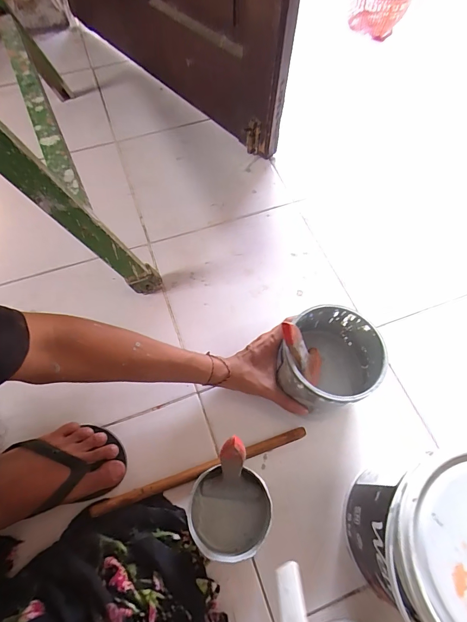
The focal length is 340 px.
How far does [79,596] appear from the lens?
390 millimetres

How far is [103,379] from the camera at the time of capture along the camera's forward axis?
0.412 metres

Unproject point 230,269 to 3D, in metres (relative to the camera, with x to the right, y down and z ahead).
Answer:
(-0.005, -0.075, 0.621)

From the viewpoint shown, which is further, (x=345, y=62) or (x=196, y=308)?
(x=345, y=62)

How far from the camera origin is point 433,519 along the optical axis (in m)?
0.291

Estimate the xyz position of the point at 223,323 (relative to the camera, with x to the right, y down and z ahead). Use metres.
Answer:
(-0.017, 0.022, 0.579)

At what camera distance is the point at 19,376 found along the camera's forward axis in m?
0.346

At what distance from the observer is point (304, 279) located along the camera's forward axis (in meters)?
0.612

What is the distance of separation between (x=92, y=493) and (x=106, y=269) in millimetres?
352

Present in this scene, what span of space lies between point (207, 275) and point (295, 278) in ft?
0.520

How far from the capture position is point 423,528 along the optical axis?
28.7cm

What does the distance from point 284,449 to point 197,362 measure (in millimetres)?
185

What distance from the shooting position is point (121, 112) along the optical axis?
0.791 m

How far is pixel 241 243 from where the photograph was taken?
0.641 metres

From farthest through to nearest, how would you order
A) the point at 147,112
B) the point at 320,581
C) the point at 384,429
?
the point at 147,112 → the point at 384,429 → the point at 320,581

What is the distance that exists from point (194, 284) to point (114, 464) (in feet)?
1.005

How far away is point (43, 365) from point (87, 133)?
60.5cm

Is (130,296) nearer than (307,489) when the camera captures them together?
No

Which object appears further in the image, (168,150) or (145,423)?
(168,150)

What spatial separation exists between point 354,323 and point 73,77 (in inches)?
33.02

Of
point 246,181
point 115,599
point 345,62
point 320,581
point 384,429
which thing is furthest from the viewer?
point 345,62

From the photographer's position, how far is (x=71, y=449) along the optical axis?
0.458m

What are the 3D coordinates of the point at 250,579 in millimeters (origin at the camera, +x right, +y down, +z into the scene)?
(21, 331, 421)
